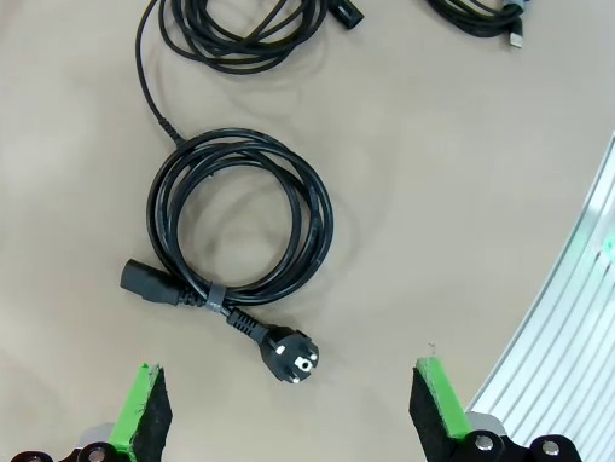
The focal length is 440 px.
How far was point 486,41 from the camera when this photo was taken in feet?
1.201

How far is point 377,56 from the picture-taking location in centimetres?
34.8

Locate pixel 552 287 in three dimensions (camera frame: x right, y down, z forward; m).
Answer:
(0.329, 0.070, 0.523)

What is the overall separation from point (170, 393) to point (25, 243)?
0.165 meters

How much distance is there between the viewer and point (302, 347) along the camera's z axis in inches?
11.31

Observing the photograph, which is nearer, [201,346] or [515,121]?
[201,346]

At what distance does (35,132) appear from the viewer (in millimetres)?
302

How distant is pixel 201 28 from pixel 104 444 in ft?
1.018

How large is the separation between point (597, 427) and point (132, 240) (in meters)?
0.696

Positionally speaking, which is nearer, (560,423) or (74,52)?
(74,52)

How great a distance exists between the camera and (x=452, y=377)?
34.0 cm

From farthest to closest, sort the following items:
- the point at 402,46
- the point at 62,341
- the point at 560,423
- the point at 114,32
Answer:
the point at 560,423
the point at 402,46
the point at 114,32
the point at 62,341

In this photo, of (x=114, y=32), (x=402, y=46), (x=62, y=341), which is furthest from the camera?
(x=402, y=46)

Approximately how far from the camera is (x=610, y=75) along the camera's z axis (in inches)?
15.46

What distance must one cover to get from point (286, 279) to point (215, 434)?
134 millimetres

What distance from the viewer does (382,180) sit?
34.1 centimetres

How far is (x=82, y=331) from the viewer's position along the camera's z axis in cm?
29.9

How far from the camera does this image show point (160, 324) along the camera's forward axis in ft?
1.012

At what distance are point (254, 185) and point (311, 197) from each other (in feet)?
0.145

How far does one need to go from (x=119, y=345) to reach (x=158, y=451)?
0.212m

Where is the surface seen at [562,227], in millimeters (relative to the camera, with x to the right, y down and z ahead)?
(240, -6, 366)

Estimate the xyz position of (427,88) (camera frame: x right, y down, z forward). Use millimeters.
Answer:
(102, -121, 352)

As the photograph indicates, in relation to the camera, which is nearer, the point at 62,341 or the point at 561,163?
the point at 62,341
